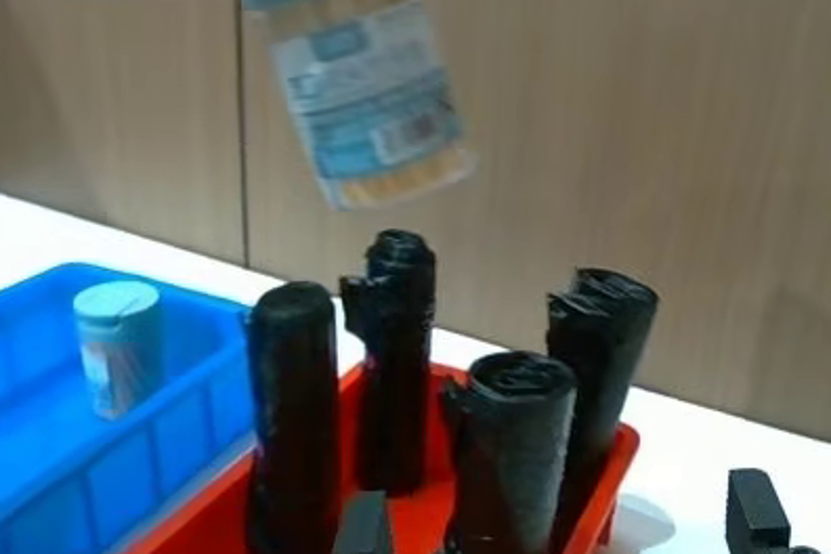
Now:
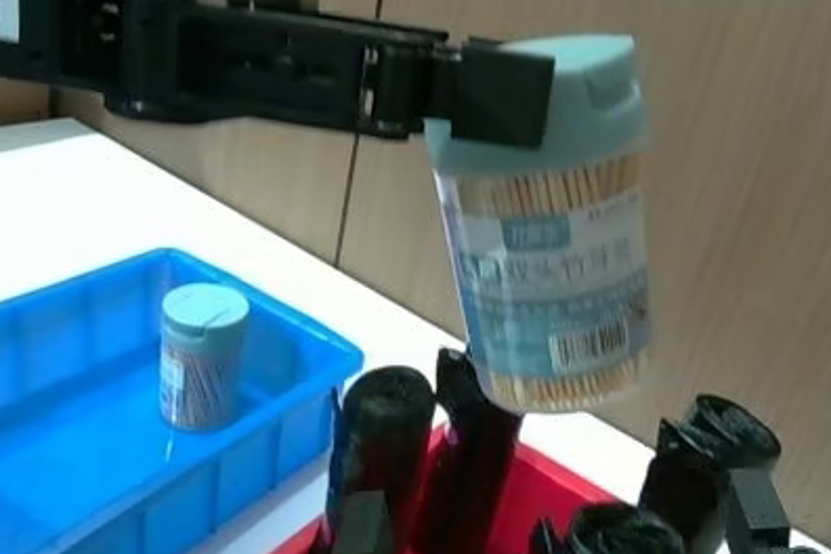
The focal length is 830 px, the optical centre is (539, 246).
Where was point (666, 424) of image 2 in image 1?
[553, 297]
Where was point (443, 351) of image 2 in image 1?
[343, 279]
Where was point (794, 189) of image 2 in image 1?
[645, 94]
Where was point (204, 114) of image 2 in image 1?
out of view
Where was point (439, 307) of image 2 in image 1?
hidden
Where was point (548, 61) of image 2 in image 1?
out of view
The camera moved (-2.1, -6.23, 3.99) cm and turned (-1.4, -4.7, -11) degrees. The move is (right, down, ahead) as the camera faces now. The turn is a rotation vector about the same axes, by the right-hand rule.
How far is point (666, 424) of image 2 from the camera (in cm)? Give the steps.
In image 1: (553, 297)
Lens distortion: small
Corrected for the turn = (553, 297) rotated by (1.4, 4.7, 11) degrees = (613, 285)
Shift in y = 285 - 424 = -139 px
Pixels from centre = 285 - 246 = 39 px
Depth = (focal length * move down - pixels from centre * move ahead) / shift = (830 * (-6.23) - 39 * 3.99) / (-139) = (-5170.9 - 155.61) / (-139) = -5326.51 / (-139) = 38.3 cm
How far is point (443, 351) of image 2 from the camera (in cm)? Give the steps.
In image 1: (343, 279)
Lens distortion: small
Corrected for the turn = (343, 279) rotated by (1.4, 4.7, 11) degrees = (413, 228)
Shift in y = 228 - 351 = -123 px
Pixels from centre = 228 - 246 = -18 px
Depth = (focal length * move down - pixels from centre * move ahead) / shift = (830 * (-6.23) - (-18) * 3.99) / (-123) = (-5170.9 - (-71.82)) / (-123) = -5099.08 / (-123) = 41.5 cm
